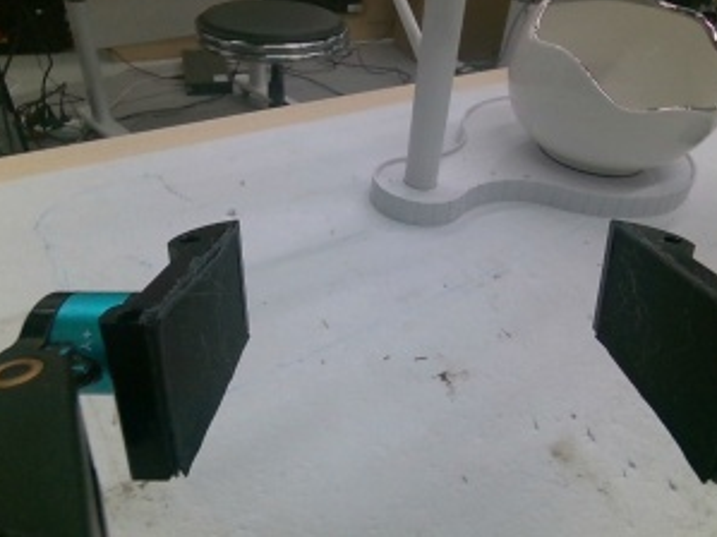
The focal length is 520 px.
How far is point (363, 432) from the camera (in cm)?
19.2
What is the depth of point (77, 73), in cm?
204.5
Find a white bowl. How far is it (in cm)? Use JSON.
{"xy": [624, 75], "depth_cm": 37.0}
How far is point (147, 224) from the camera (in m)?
0.285
